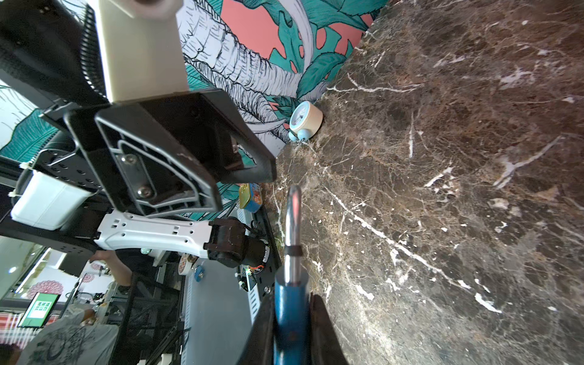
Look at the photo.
The surface at (400, 341): less than 17 cm from camera?

no

Could you tell me how far apart the surface at (357, 246) and the surface at (333, 59) really are in centimeters?

about 53.8 cm

Tell me if the surface at (363, 347) is farther away than the surface at (453, 321).

yes

Distance of the surface at (333, 59) from the lens in centimeters?

about 62.1 cm

Can you tell how far the surface at (186, 170) is from the camera in centimeters?

about 9.5 cm

distance camera the surface at (357, 246)
In centimeters, please.

about 34.0 cm

Tell me the distance from the viewpoint to the surface at (314, 340). In centimeters, please.

about 6.5 cm

